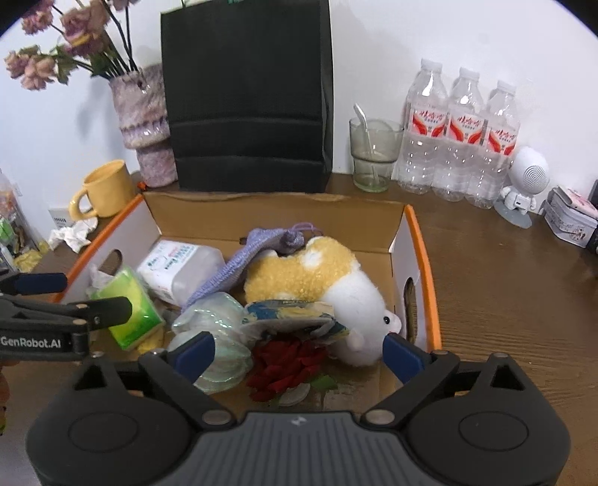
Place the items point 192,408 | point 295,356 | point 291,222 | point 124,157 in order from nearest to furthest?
point 192,408
point 295,356
point 291,222
point 124,157

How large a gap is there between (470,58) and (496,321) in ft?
1.288

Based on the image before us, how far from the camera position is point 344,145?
0.459 metres

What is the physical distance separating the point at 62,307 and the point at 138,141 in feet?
1.345

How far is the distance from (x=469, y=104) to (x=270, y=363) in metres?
0.433

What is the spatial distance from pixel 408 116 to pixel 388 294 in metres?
0.278

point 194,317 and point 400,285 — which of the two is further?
point 400,285

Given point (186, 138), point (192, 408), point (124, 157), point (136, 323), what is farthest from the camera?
point (124, 157)

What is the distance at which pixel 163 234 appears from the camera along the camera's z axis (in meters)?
0.363

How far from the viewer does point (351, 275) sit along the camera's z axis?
22.9 cm

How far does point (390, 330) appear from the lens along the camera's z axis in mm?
212

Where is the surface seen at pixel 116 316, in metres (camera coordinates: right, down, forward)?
(-0.123, 0.032, 0.157)

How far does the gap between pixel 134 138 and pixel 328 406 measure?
50.5 centimetres

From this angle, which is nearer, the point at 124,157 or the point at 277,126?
the point at 277,126

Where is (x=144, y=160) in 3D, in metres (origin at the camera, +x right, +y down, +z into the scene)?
(-0.300, -0.210, 0.448)

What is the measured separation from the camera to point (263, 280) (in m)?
0.233

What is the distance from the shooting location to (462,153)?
354 millimetres

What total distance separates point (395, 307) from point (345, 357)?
3.72 inches

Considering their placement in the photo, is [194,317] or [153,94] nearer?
[194,317]

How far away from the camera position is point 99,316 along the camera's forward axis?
140 millimetres

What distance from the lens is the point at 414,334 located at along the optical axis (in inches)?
7.92

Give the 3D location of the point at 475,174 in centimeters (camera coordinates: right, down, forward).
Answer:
(29.0, -15.5, 37.2)

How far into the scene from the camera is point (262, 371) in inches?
7.30
